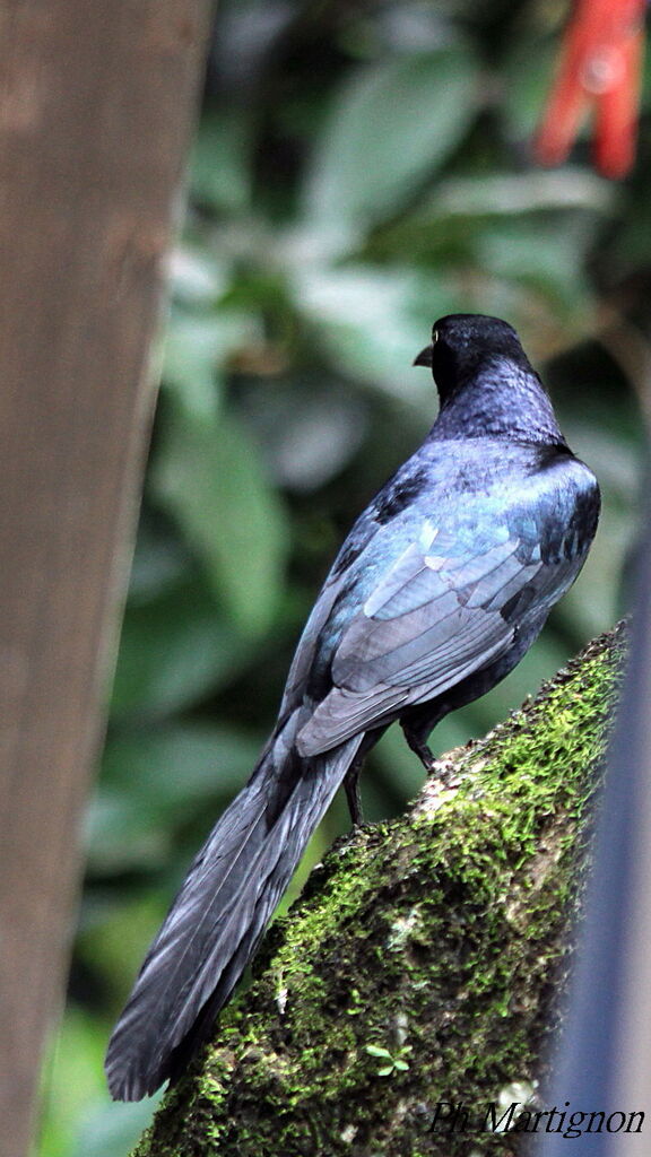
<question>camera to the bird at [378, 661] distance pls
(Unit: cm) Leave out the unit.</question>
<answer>90.2</answer>
